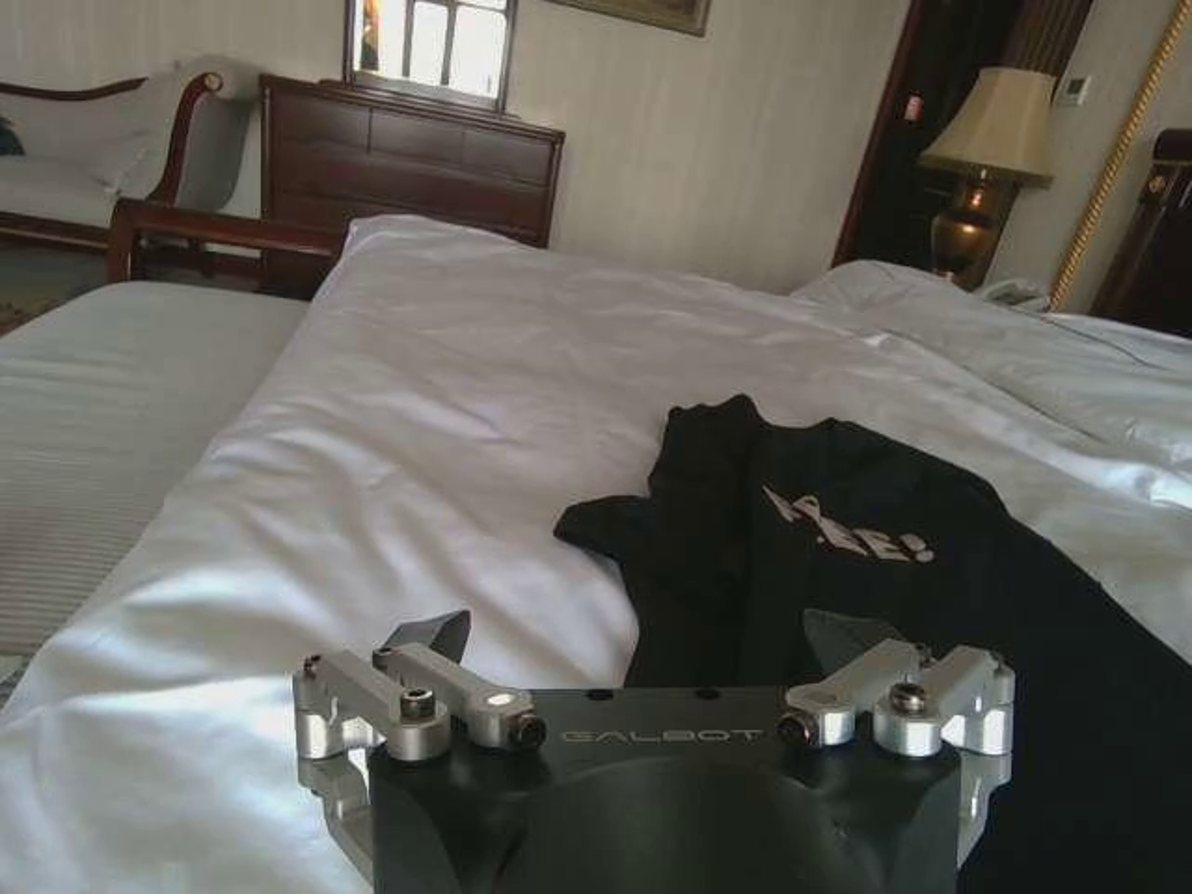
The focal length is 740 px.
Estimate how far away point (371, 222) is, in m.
1.589
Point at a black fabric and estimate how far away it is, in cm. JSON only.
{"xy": [764, 522], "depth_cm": 56.7}
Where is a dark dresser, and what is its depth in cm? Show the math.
Pixel: (349, 153)
Endpoints: (263, 146), (556, 188)
Span in pixels = √((556 − 263)² + (188 − 146)²) = 296 px
Physical span ≈ 114.8 cm
Distance from the camera = focal length × physical span ÷ span in pixels = 740 × 114.8 ÷ 296 = 287.0 cm
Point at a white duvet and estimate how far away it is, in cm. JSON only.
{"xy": [474, 382], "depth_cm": 74.5}
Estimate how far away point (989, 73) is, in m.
2.378
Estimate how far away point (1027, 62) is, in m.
2.649
